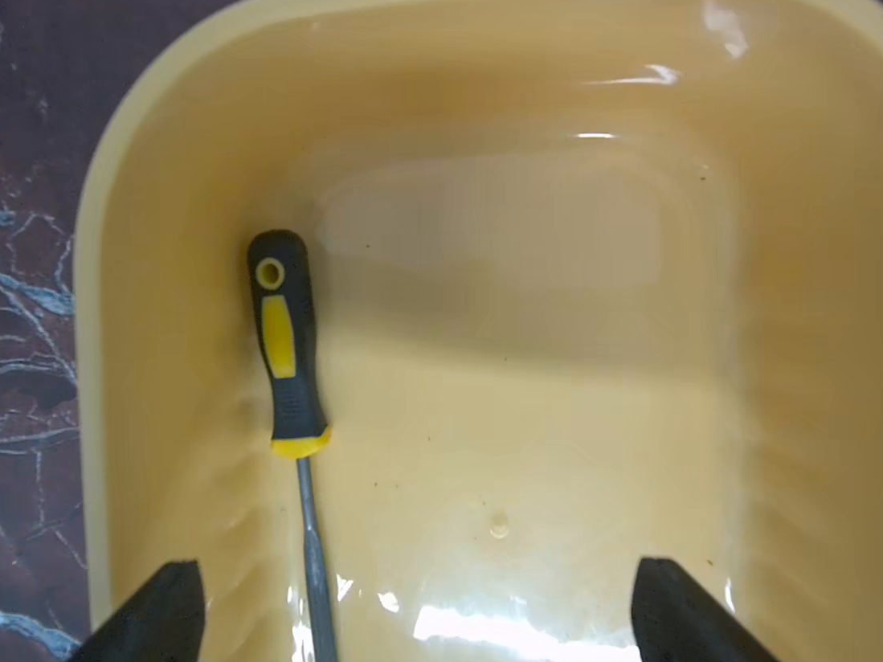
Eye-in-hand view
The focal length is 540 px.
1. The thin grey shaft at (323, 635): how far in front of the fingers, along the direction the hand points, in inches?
1.5 in
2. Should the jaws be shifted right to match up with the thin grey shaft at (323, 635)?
nope
